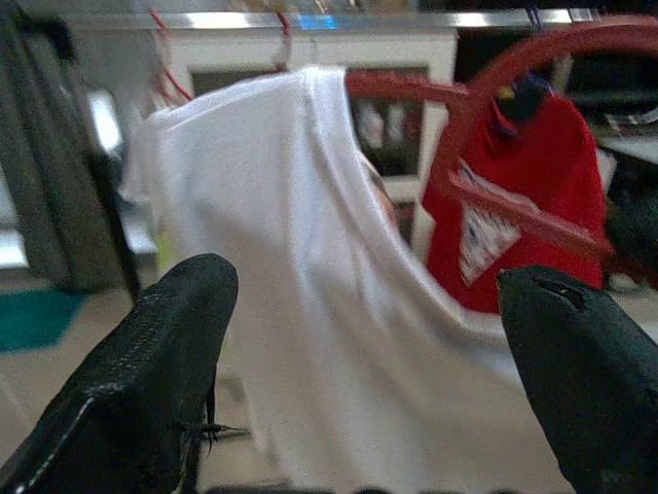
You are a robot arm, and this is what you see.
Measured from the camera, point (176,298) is 75 millimeters away.
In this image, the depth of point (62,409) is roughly 56 millimeters.
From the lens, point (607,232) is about 133 millimeters away.
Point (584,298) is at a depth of 75 millimeters.
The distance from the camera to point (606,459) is 65 millimeters.
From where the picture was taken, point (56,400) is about 58 millimeters away.
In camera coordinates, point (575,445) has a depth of 72 millimeters.
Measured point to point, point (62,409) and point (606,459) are 80 millimeters apart.
